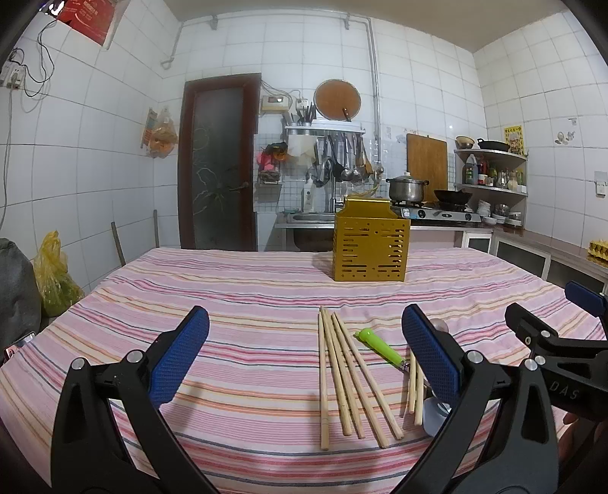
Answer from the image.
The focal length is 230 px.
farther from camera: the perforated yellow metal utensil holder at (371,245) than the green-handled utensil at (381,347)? Yes
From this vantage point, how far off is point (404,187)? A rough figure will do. 138 cm
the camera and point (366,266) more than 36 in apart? No
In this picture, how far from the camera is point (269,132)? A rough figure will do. 161 cm
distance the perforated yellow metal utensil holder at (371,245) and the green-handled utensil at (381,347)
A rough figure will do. 24 cm
